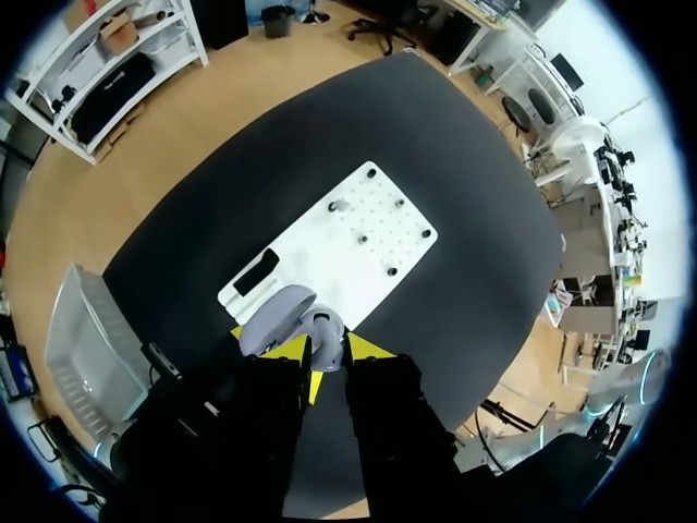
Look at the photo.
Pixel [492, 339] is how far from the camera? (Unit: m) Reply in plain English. About 0.341 m.
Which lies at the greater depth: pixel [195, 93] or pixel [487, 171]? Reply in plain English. Pixel [195, 93] sits farther back.
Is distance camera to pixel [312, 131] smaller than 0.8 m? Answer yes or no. Yes.
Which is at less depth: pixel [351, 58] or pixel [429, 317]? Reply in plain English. Pixel [429, 317] is nearer.
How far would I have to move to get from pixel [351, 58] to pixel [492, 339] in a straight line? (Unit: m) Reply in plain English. ~1.859 m
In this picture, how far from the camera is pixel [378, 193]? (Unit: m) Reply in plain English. 0.326 m from the camera.
